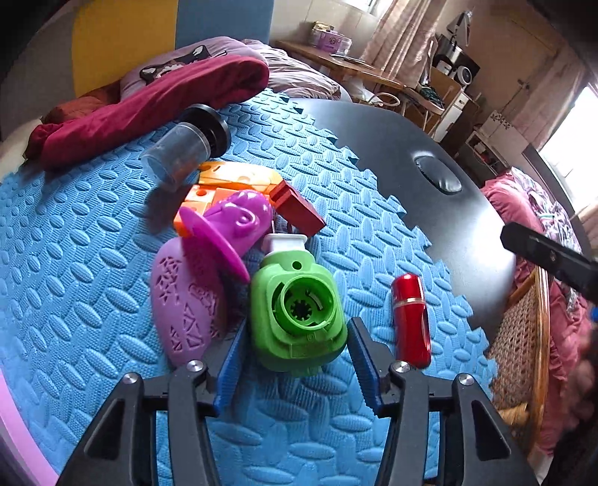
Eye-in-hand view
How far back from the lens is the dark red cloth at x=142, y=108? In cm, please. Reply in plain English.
From the lens, the dark red cloth at x=142, y=108 is about 17.0 cm away.
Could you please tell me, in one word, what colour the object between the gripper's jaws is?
Green
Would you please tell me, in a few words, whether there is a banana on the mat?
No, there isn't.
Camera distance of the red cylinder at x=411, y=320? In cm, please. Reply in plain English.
From the look of it, the red cylinder at x=411, y=320 is 14.1 cm from the camera.
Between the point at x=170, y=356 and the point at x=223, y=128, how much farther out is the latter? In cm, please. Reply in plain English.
From the viewpoint, the point at x=223, y=128 is farther than the point at x=170, y=356 by approximately 5.9 cm.
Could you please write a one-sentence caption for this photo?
A black gripper reaches towards colourful plastic objects on a textured mat in a lived-in room.
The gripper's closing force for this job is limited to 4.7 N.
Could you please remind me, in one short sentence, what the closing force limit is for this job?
The closing force limit is 4.7 N.
